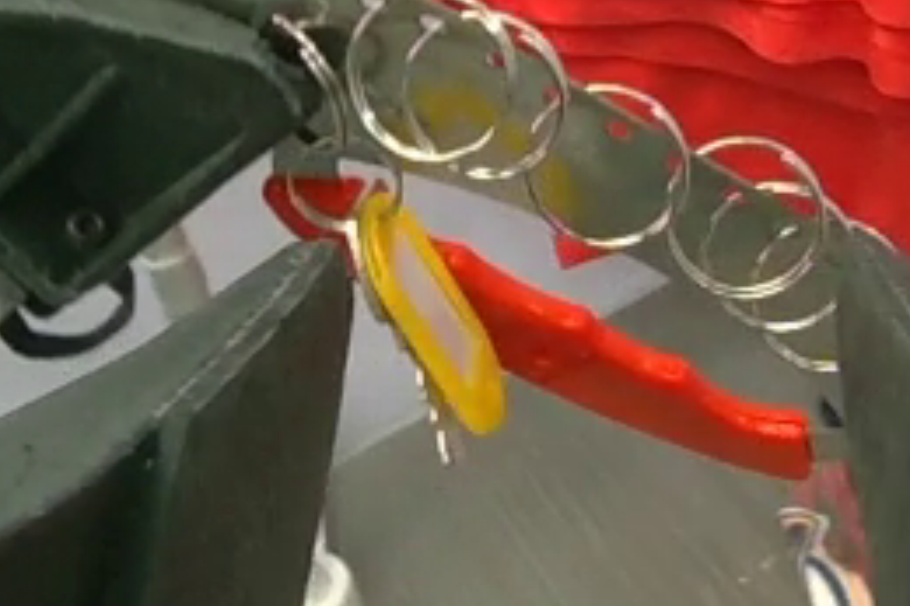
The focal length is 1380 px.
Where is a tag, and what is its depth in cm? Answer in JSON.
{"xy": [404, 271], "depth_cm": 20.8}
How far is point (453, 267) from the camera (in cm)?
21.8
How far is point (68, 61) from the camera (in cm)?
22.0
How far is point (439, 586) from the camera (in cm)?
76.5
